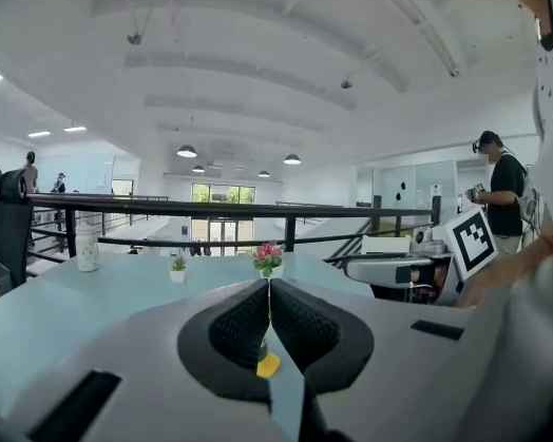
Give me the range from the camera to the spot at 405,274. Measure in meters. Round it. The camera is 0.15 m from the spot at 405,274.
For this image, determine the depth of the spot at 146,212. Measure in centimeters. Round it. It's 69 cm away.
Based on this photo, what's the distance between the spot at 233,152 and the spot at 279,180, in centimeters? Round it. The distance is about 223 cm.
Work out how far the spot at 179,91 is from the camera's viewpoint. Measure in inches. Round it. It's about 102 in away.
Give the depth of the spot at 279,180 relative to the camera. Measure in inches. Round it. That's 261 in.
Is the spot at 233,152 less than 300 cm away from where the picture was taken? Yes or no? No
